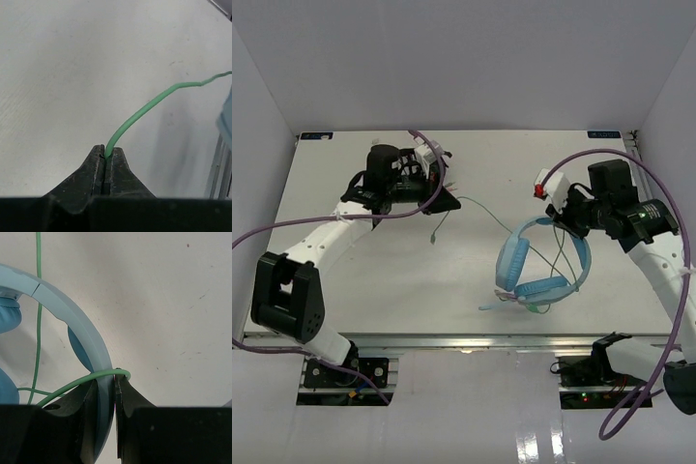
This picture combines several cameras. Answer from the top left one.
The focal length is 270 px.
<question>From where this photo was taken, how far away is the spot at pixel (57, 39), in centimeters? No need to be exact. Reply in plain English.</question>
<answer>Seen from the camera, the spot at pixel (57, 39) lies at a depth of 41 centimeters.</answer>
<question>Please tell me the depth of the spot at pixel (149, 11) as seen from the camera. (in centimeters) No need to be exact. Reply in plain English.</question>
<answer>Relative to the camera, the spot at pixel (149, 11) sits at a depth of 52 centimeters.</answer>
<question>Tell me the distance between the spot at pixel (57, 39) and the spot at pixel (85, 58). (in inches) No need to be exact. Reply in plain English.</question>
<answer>The spot at pixel (57, 39) and the spot at pixel (85, 58) are 2 inches apart.</answer>
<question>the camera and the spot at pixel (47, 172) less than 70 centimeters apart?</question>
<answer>yes</answer>
